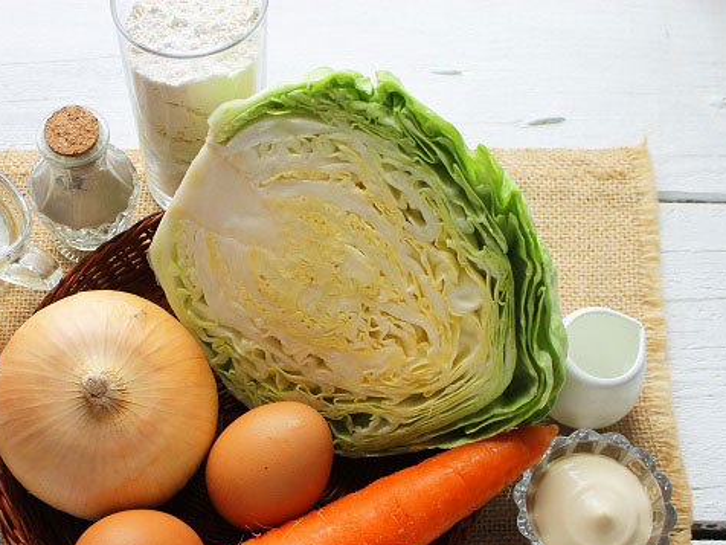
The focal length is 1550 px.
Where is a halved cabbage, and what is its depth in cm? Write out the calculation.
Pixel: (363, 269)
Endpoints: (202, 150), (549, 406)
Apparent size = √((549 − 202)² + (406 − 150)²) = 431 px
Actual size ≈ 17.8 cm
Depth = focal length × actual size ÷ apparent size = 1550 × 17.8 ÷ 431 = 64.0 cm
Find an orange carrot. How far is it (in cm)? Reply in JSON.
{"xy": [353, 542], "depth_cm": 65.6}
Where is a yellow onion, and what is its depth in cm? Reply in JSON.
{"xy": [102, 405], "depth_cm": 64.4}
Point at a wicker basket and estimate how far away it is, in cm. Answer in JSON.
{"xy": [192, 507], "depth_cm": 69.7}
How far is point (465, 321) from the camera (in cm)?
63.1
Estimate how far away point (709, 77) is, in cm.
79.6
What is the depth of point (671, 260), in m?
0.754
